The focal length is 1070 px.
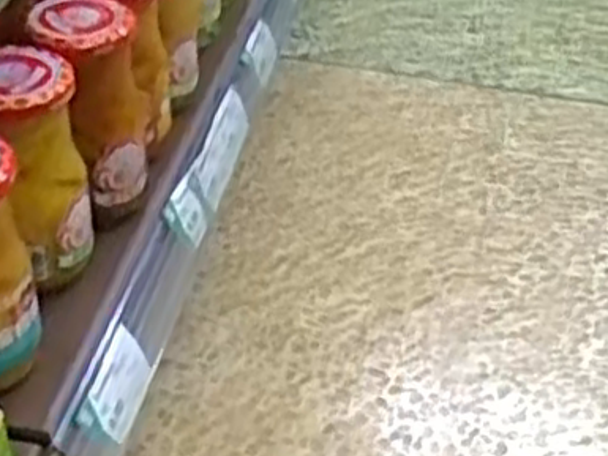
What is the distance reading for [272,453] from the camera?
718 millimetres

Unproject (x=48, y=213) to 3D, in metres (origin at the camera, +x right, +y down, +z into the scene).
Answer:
(-0.134, -0.008, 0.579)

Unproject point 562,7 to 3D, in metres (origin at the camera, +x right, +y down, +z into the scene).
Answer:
(0.339, -0.291, 1.372)

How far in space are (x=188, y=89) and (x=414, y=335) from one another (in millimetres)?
248

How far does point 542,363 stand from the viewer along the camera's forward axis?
0.792m

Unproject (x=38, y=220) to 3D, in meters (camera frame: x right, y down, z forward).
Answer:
(-0.138, -0.004, 0.576)

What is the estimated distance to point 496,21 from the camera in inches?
52.45

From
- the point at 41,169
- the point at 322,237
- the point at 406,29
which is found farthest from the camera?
the point at 406,29

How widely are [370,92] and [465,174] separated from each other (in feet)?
0.628

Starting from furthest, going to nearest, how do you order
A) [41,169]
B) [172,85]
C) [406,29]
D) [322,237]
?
[406,29]
[322,237]
[172,85]
[41,169]

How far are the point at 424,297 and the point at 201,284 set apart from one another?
176mm

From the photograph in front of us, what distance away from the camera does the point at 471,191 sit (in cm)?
98.1

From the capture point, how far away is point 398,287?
0.860 meters

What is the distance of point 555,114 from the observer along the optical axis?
43.90 inches

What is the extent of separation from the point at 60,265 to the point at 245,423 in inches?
7.89

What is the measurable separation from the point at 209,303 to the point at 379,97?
395 millimetres

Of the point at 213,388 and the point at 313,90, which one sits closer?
the point at 213,388

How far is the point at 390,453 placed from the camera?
0.714 m

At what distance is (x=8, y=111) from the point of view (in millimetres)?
529

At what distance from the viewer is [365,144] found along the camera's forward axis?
3.460ft

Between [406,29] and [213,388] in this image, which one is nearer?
[213,388]

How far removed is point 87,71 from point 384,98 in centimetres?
58.5

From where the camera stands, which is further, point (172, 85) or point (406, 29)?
point (406, 29)
